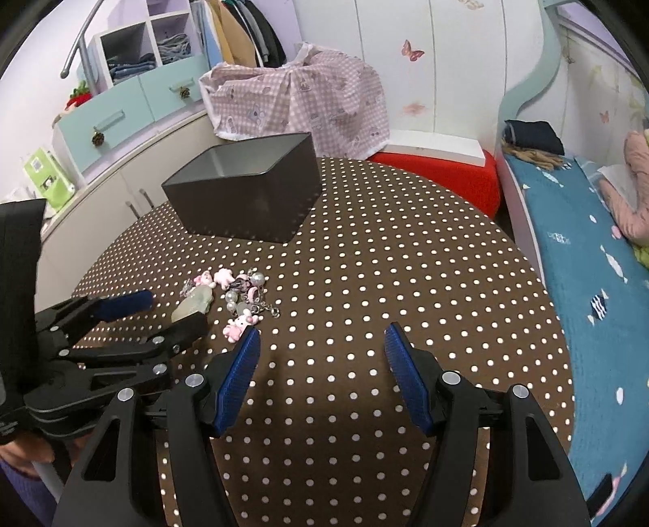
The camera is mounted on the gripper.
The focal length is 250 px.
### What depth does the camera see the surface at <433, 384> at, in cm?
7.2

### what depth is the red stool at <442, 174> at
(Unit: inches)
41.4

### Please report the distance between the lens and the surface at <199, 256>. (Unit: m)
0.230

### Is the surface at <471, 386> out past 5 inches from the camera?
Nope.

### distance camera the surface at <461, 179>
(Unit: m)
1.018

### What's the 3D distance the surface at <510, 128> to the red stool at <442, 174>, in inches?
18.1

